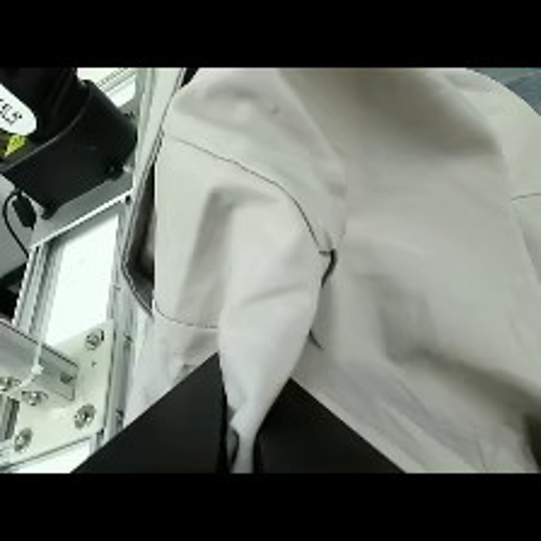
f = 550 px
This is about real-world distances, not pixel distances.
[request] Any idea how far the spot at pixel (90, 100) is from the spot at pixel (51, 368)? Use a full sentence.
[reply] In the real scene, the spot at pixel (90, 100) and the spot at pixel (51, 368) are separated by 31.3 centimeters, point to point.
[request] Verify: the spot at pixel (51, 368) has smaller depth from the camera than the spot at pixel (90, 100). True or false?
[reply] true
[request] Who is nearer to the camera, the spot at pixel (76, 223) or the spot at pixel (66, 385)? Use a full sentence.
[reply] The spot at pixel (76, 223) and the spot at pixel (66, 385) differ in depth, and the closer of them is the spot at pixel (66, 385).
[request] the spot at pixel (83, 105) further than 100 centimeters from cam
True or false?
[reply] false
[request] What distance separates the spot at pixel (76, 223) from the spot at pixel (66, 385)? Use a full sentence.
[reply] The direct distance between the spot at pixel (76, 223) and the spot at pixel (66, 385) works out to 22.1 centimeters.
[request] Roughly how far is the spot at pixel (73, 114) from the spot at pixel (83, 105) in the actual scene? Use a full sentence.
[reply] In the real scene, the spot at pixel (73, 114) and the spot at pixel (83, 105) are separated by 1.8 centimeters, point to point.
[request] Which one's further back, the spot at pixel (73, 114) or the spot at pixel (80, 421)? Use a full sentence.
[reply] Of the pair the spot at pixel (73, 114) and the spot at pixel (80, 421), the one farther out is the spot at pixel (73, 114).
